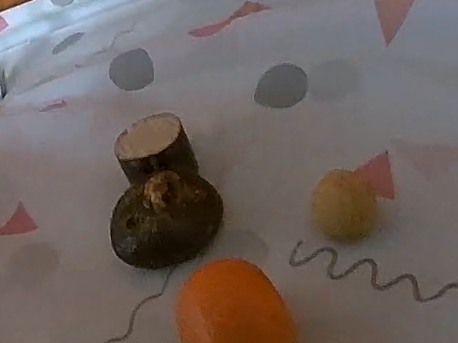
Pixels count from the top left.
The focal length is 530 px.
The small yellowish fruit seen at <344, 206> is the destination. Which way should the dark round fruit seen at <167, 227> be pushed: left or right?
Right
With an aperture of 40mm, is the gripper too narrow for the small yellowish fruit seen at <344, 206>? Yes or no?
No
